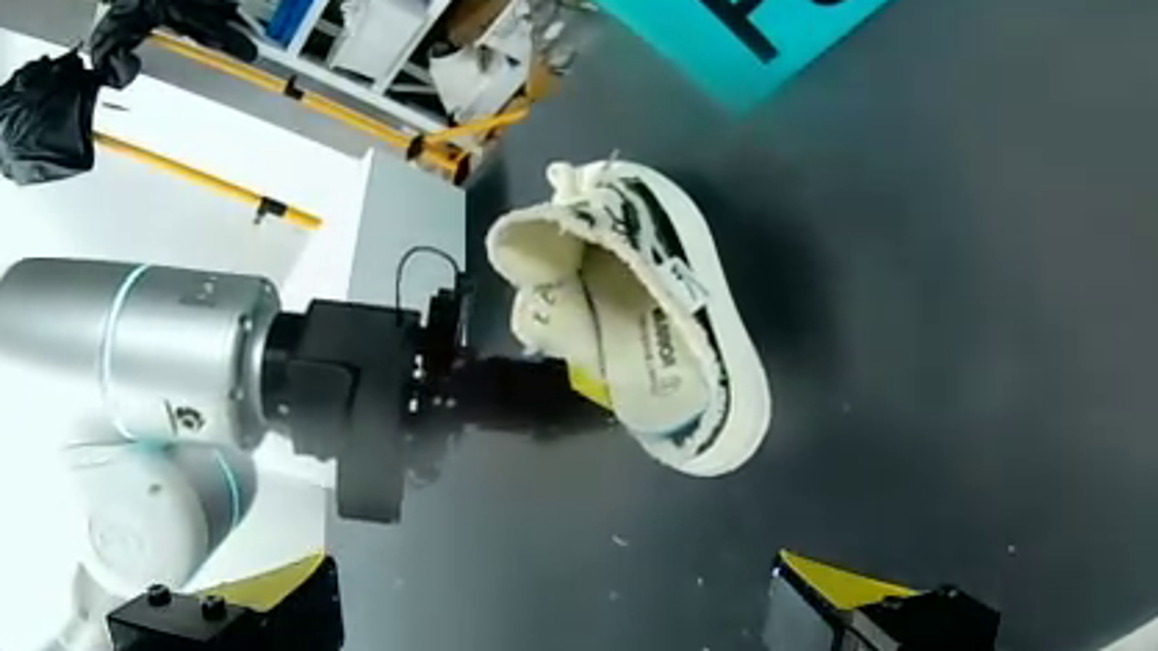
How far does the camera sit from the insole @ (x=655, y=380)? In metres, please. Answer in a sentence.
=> Measured from the camera, the insole @ (x=655, y=380) is 0.331 m away.
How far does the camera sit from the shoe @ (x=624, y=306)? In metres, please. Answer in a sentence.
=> Measured from the camera, the shoe @ (x=624, y=306) is 0.352 m away.
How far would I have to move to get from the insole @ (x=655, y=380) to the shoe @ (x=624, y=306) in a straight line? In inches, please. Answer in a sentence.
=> The actual distance between the insole @ (x=655, y=380) and the shoe @ (x=624, y=306) is close to 2.0 in.
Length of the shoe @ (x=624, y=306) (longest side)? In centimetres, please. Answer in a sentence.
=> The true length of the shoe @ (x=624, y=306), not its pixel size, is 17.8 cm.
